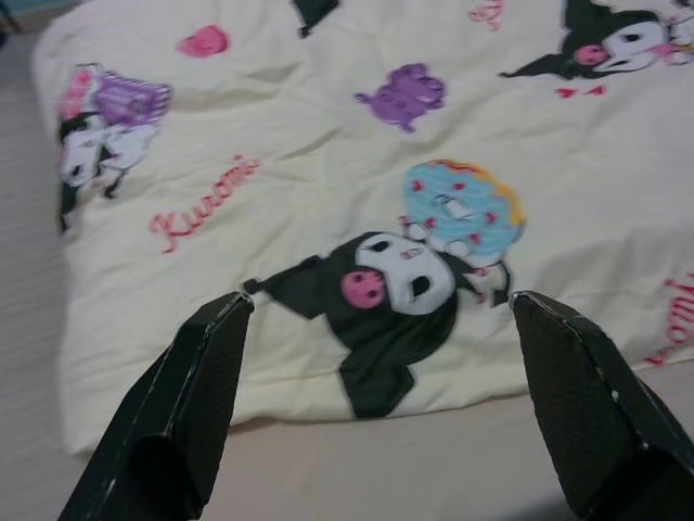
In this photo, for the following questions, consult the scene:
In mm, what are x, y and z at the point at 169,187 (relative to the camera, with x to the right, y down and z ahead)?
(-197, -83, 485)

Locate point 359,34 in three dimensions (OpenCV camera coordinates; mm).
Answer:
(12, -311, 603)

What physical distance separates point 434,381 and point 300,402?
12.2cm

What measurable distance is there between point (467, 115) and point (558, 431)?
504 mm

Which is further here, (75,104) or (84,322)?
(75,104)

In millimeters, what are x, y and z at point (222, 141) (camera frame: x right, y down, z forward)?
(-147, -141, 515)

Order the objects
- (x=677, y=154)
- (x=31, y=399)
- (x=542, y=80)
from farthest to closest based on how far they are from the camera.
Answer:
(x=31, y=399) → (x=542, y=80) → (x=677, y=154)

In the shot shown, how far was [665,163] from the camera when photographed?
46.7 centimetres

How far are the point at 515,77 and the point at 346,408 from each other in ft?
1.493

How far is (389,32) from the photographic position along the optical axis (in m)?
0.605

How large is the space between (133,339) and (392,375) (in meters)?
0.238

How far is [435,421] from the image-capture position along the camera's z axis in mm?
403

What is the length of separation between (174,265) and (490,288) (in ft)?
1.013

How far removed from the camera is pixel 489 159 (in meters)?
0.499

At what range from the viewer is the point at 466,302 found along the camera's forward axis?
418 mm

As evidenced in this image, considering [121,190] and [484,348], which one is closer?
[484,348]

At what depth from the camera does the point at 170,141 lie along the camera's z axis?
51.5 cm

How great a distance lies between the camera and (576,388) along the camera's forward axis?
82mm

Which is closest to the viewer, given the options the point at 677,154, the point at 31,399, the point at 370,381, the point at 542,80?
the point at 370,381

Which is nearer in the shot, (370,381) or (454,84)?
(370,381)

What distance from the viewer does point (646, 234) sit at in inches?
16.51

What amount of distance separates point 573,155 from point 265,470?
17.81 inches

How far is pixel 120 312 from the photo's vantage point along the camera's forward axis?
0.424 meters
